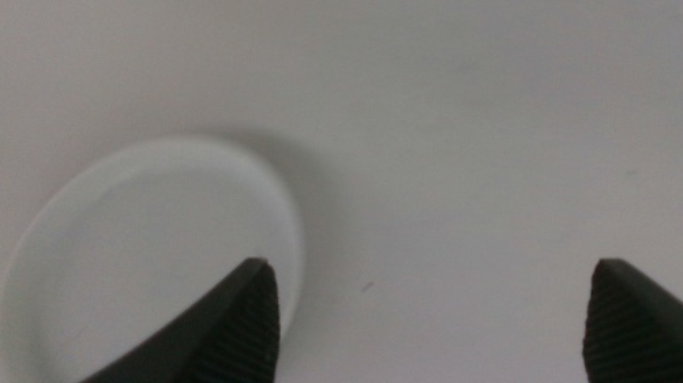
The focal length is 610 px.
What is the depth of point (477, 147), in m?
0.424
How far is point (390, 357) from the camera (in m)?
0.367
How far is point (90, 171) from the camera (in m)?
0.440
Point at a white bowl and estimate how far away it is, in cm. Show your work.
Location: (156, 254)
Endpoints: (5, 285), (299, 221)
Apparent size = sqrt((299 - 5)**2 + (285 - 221)**2) = 301 px
Actual size ~ 18.6 cm
Distance = focal length * actual size / apparent size = 610 * 18.6 / 301 = 37.7 cm
